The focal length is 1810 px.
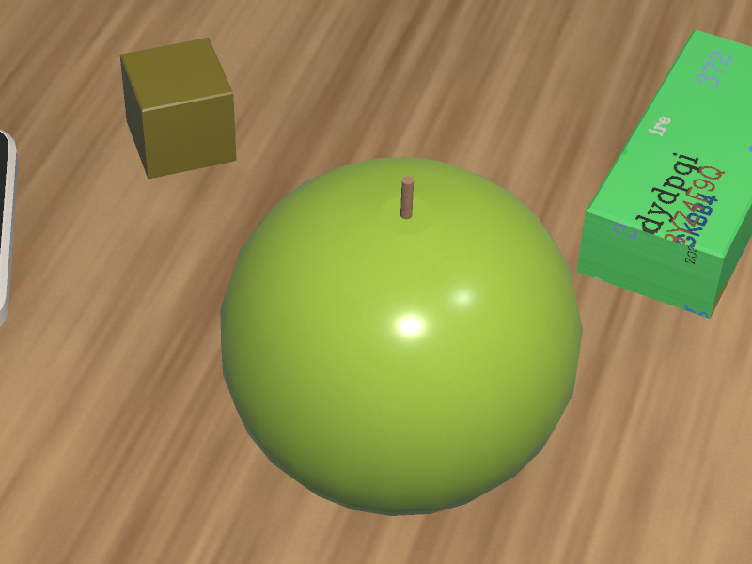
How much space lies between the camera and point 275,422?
389 mm

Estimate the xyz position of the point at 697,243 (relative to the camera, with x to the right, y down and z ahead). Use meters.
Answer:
(0.081, -0.010, 0.457)

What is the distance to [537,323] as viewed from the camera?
38.5 cm

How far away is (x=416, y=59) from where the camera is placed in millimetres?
542

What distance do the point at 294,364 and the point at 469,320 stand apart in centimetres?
3.8

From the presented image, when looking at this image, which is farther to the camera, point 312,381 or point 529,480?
point 529,480

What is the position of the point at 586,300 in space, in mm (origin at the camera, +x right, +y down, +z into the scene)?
(55, 5, 475)

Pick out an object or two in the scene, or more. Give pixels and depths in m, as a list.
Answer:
- block (179,107): 0.488 m

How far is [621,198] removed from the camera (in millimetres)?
468

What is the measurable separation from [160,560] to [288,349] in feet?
0.22

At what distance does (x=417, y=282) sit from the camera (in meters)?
0.38

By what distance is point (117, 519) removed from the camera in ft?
1.39

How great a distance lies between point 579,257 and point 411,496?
0.11 meters

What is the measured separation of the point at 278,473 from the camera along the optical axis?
0.43 m

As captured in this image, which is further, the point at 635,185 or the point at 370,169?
the point at 635,185

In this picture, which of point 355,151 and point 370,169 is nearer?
point 370,169

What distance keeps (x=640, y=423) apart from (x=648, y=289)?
0.04 meters

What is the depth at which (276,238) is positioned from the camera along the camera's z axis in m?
0.39
